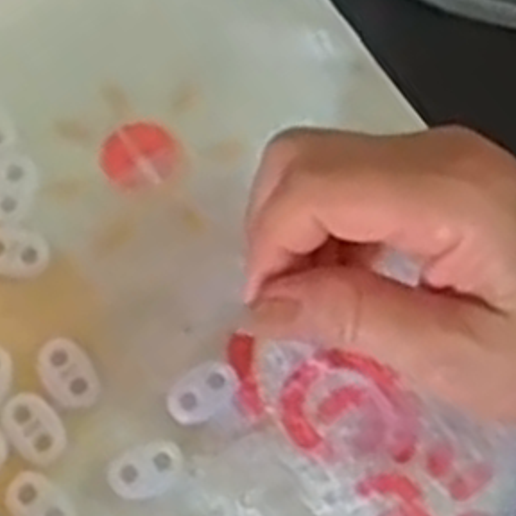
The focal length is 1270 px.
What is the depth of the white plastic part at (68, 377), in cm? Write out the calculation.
Endpoints: (68, 338), (68, 409)
Real size ~ 2.1 cm
Size in the image = 409 - 338 = 71 px
Distance = focal length * real size / size in the image = 1270 * 2.1 / 71 = 37.6 cm
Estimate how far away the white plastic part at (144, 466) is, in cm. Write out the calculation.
Endpoints: (106, 470), (182, 470)
Real size ~ 2.2 cm
Size in the image = 182 - 106 = 76 px
Distance = focal length * real size / size in the image = 1270 * 2.2 / 76 = 36.8 cm
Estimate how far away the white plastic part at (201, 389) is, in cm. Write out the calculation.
Endpoints: (167, 392), (235, 392)
Real size ~ 2.0 cm
Size in the image = 235 - 167 = 68 px
Distance = focal length * real size / size in the image = 1270 * 2.0 / 68 = 37.4 cm
